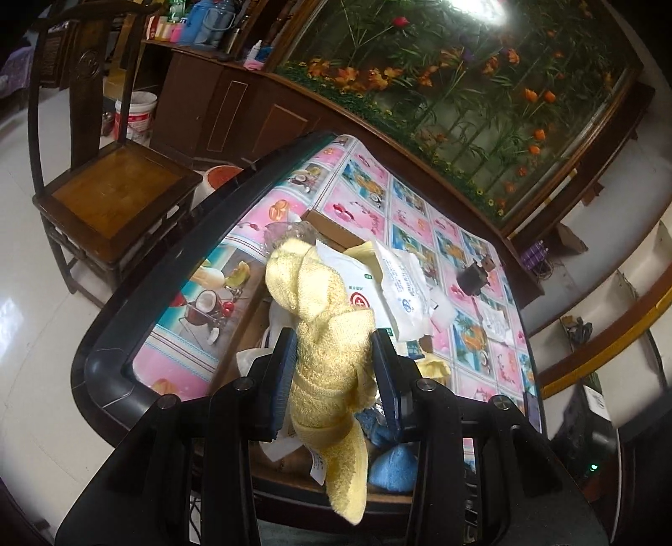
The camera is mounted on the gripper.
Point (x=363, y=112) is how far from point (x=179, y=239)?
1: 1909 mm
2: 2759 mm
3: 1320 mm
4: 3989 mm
3
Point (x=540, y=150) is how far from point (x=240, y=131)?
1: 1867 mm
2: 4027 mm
1
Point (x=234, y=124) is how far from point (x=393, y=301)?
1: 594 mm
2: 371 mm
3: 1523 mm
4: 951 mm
3
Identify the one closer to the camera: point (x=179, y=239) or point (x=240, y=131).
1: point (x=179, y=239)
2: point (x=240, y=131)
1
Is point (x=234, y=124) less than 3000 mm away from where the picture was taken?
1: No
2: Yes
2
